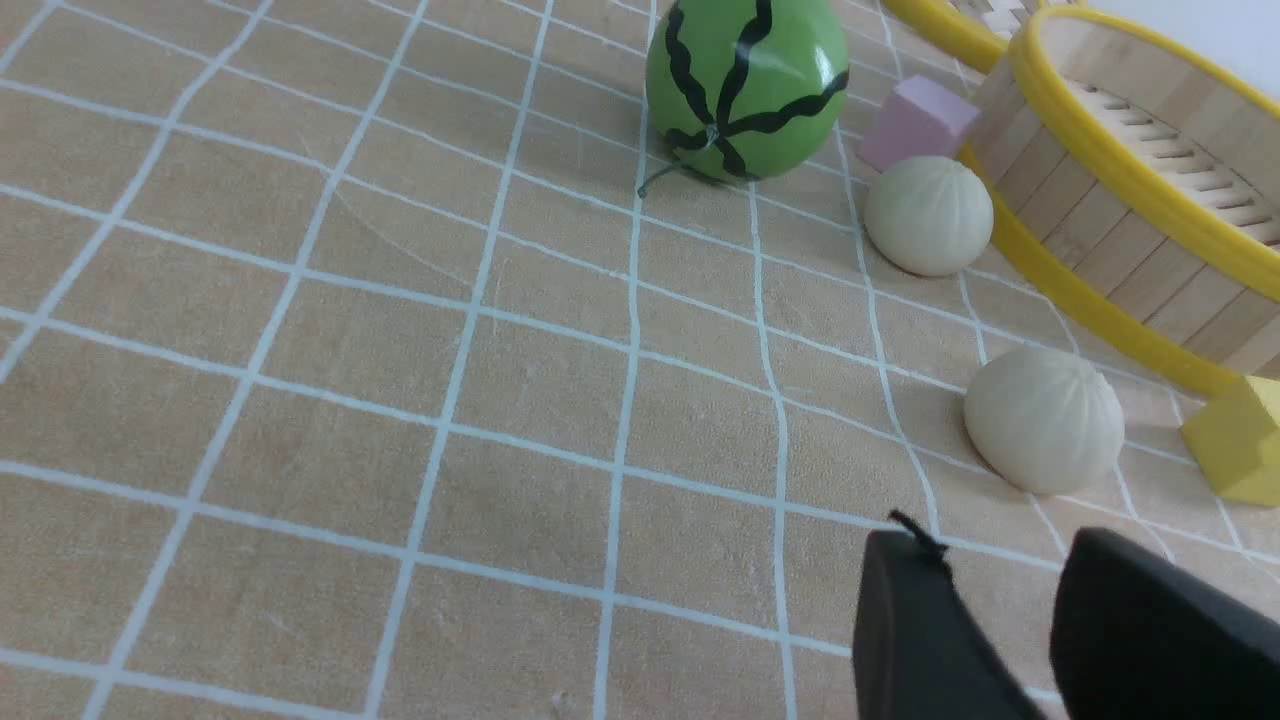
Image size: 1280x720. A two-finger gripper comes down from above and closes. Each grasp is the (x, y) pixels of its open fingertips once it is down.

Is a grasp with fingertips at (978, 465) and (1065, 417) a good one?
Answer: Yes

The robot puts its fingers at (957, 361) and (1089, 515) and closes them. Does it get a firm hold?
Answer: Yes

